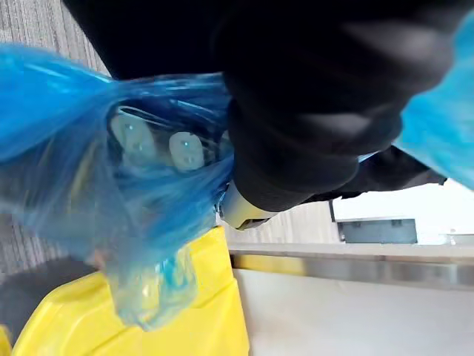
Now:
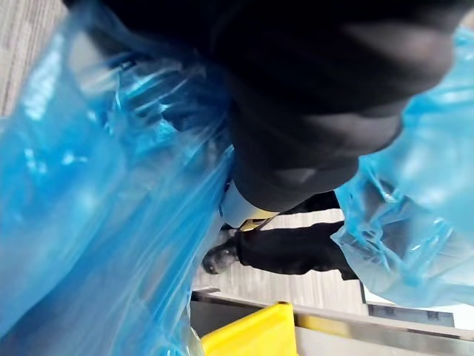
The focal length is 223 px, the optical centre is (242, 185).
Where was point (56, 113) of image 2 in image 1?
out of view
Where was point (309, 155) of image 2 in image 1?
on the gripper
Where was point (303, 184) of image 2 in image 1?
on the gripper
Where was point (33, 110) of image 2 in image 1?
out of view
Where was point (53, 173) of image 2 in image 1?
out of view
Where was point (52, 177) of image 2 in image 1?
out of view
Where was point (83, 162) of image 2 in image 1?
out of view
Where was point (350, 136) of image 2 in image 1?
on the gripper
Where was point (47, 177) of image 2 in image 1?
out of view
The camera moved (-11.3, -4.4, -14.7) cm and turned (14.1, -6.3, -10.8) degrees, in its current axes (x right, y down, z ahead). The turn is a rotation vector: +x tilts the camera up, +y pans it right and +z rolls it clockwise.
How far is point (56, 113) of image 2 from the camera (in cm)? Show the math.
Match in image 1: out of view, so can't triangulate
Depth by eye: about 9.6 cm
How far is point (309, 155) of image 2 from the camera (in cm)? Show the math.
Match in image 1: it moves with the camera, so can't triangulate
Depth by eye: about 7.2 cm
